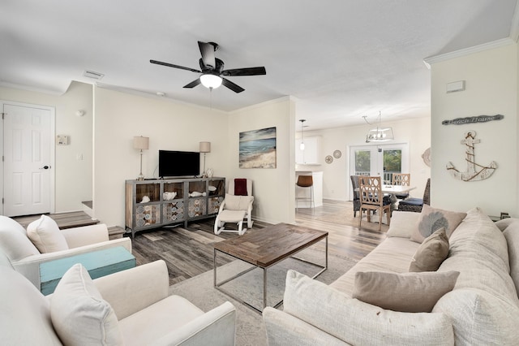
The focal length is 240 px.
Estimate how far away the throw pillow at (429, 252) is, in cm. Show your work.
Edges: (444, 228), (410, 272)
Physical size ~ 33.0 cm
Size in pixels = sqrt((444 - 410)**2 + (272 - 228)**2) = 56 px
Depth = focal length * physical size / size in pixels = 240 * 33.0 / 56 = 141.4 cm
